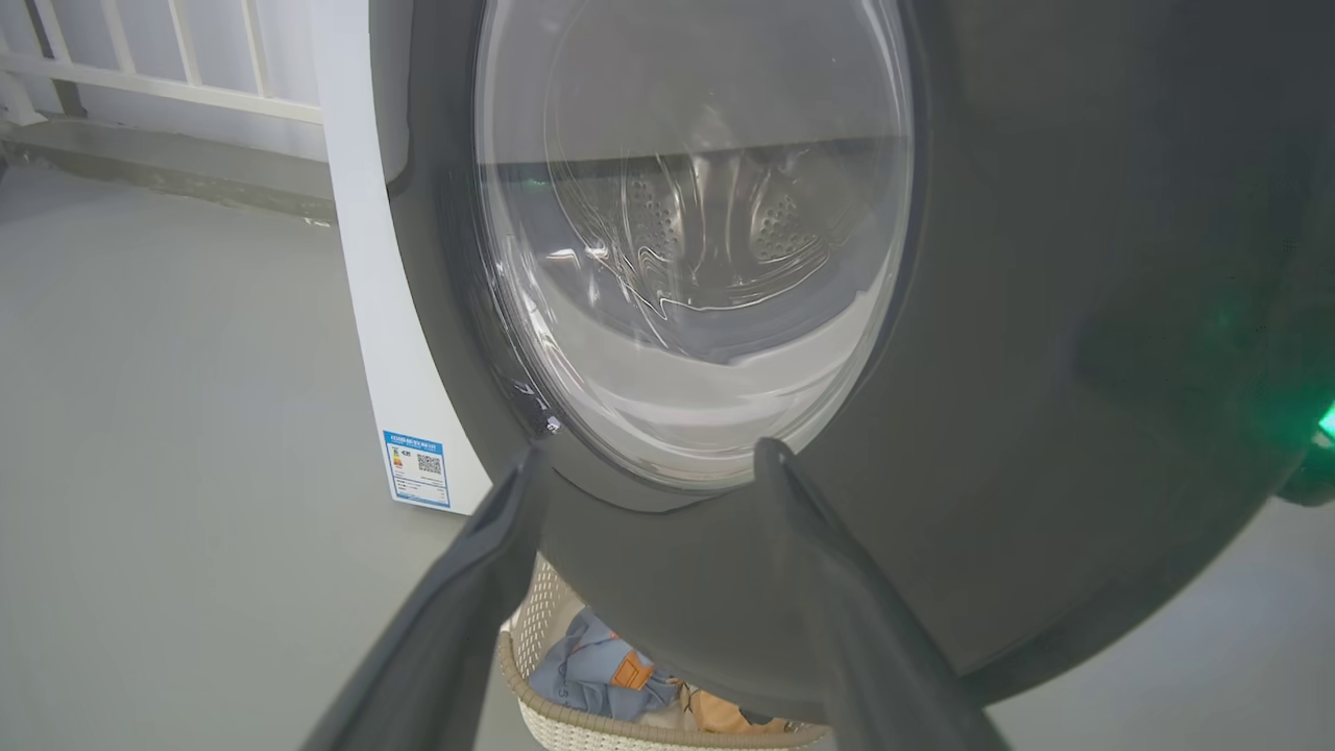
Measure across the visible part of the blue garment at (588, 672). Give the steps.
Physical span ≈ 9.7 cm
Edges: (556, 645), (639, 716)
Span in pixels = √((639 − 556)² + (716 − 645)²) = 109 px
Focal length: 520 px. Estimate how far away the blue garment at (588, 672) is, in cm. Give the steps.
Distance from the camera = focal length × physical span / span in pixels = 520 × 9.7 / 109 = 46.3 cm
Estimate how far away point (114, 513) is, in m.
0.549
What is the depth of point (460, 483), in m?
0.586
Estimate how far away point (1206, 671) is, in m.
0.630
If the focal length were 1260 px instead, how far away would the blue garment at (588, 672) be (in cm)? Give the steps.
Distance from the camera = focal length × physical span / span in pixels = 1260 × 9.7 / 109 = 112.1 cm
